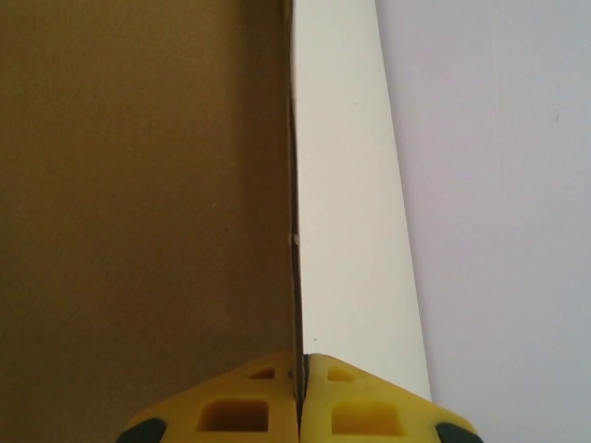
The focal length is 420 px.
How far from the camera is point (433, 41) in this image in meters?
0.462

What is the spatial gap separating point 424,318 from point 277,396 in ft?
1.851

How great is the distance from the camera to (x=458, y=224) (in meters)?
0.520

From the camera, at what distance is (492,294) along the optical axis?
0.528 meters

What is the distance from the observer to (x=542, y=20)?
403mm

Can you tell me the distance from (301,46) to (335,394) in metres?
0.299

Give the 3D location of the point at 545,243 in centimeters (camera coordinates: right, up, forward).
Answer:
(28.6, -2.5, 47.2)

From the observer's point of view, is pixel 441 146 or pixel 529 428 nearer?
pixel 441 146

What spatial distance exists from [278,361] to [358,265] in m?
0.321

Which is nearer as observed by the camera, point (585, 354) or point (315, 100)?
point (315, 100)

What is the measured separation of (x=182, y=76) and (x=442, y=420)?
0.115 metres

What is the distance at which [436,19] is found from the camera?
45.3 centimetres

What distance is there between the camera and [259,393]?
0.073 metres

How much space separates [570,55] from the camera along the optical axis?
399 mm

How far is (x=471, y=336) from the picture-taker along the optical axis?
1.851 ft

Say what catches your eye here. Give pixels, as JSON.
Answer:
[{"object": "paper box", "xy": [129, 179]}]

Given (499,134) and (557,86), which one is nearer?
(557,86)

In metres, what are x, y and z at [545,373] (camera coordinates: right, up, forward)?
(0.321, -0.195, 0.528)
